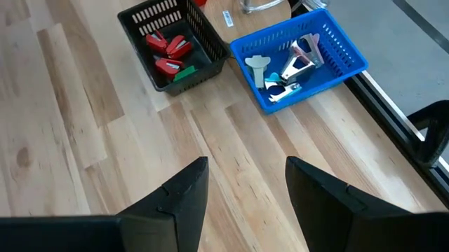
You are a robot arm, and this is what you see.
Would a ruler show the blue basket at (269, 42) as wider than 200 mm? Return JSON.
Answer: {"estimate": false}
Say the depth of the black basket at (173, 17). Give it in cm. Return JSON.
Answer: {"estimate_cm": 37.8}
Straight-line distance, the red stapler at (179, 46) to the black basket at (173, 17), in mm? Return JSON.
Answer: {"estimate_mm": 59}
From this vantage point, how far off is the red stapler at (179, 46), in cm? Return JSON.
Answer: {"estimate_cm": 36.1}
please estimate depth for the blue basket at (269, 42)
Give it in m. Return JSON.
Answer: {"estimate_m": 0.339}
